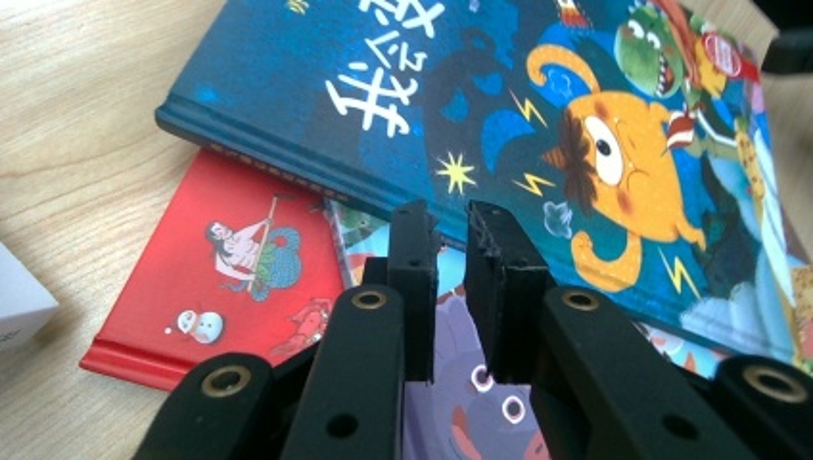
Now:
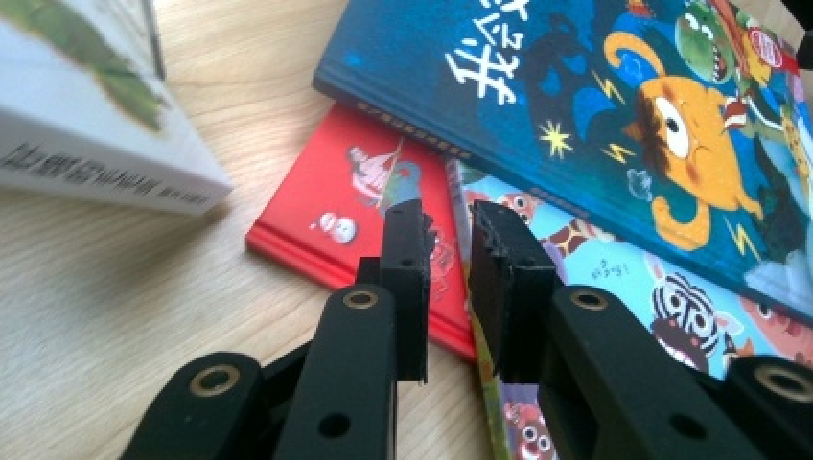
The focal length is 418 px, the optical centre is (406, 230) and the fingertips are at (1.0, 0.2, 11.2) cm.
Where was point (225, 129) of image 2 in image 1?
[56, 224]
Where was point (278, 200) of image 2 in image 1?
[126, 302]
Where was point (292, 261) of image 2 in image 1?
[145, 378]
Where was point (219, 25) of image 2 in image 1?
[38, 95]
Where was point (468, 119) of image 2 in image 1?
[347, 156]
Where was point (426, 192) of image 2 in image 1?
[308, 261]
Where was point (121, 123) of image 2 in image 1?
out of view
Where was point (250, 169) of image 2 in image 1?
[93, 268]
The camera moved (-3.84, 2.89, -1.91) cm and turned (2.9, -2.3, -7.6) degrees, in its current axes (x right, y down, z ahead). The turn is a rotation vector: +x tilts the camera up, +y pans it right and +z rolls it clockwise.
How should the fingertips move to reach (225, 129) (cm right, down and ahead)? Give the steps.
Match in image 1: (56, 224)
Lens distortion: small
Without the rotation = (56, 224) rotated by (-2.9, 2.3, 7.6) degrees = (87, 201)
Shift in x = 87 - 225 = -138 px
Pixels from centre = 87 - 406 = -319 px
Depth = (focal length * move right - pixels from centre * move ahead) / shift = (418 * (-3.84) - (-319) * (-1.91)) / (-138) = (-1605.12 - 609.29) / (-138) = -2214.41 / (-138) = 16.0 cm
Right of the camera = (x - centre x) * depth / focal length = (225 - 406) * 16.0 / 418 = -6.9 cm
Down from the camera = (y - centre y) * depth / focal length = (129 - 230) * 16.0 / 418 = -3.9 cm
Offset = (right, down, depth) - fingertips = (-6.9, -3.9, 16.0) - (1.0, 0.2, 11.2) = (-7.9, -4.1, 4.8) cm
Between the fingers? no
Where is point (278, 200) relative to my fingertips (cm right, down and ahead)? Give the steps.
Match in image 1: (126, 302)
Lens distortion: small
Without the rotation = (126, 302) rotated by (-2.9, 2.3, 7.6) degrees = (139, 286)
Shift in x = 139 - 278 = -139 px
Pixels from centre = 139 - 406 = -267 px
Depth = (focal length * move right - pixels from centre * move ahead) / shift = (418 * (-3.84) - (-267) * (-1.91)) / (-139) = (-1605.12 - 509.97) / (-139) = -2115.09 / (-139) = 15.2 cm
Right of the camera = (x - centre x) * depth / focal length = (278 - 406) * 15.2 / 418 = -4.7 cm
Down from the camera = (y - centre y) * depth / focal length = (200 - 230) * 15.2 / 418 = -1.1 cm
Offset = (right, down, depth) - fingertips = (-4.7, -1.1, 15.2) - (1.0, 0.2, 11.2) = (-5.7, -1.3, 4.0) cm
Between the fingers? no
